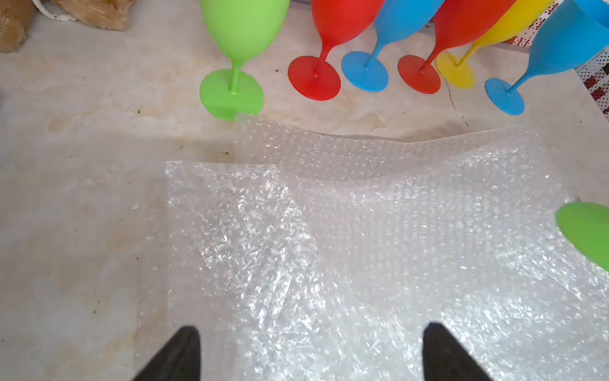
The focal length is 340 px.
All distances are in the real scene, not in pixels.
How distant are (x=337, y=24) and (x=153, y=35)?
233mm

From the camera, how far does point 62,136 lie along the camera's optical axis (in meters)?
0.324

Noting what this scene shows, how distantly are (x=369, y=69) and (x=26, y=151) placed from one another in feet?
1.359

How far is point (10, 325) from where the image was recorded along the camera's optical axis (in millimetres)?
259

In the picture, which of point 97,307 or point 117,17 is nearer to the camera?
point 97,307

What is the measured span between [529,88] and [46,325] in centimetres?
73.2

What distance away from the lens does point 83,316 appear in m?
0.274

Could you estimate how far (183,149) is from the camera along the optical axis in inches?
13.91

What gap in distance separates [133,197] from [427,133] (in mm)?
371

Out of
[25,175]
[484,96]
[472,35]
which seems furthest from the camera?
[484,96]

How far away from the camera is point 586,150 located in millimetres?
555

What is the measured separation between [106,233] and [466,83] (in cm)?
54.1

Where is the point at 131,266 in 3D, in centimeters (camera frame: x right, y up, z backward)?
(-14.5, -5.9, -29.6)

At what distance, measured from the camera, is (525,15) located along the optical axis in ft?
1.368

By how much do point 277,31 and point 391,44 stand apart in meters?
0.302

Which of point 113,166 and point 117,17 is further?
point 117,17

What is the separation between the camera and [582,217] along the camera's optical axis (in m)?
0.197

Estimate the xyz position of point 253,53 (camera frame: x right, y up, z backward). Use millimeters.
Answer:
(-49, 123, -314)

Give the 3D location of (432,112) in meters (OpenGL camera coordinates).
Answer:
(0.190, 0.109, -0.488)

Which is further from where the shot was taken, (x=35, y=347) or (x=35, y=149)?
(x=35, y=149)

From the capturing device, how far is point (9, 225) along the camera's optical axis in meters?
0.283

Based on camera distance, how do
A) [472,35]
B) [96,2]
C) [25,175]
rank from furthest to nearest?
[472,35] > [96,2] > [25,175]

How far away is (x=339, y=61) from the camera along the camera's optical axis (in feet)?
1.586
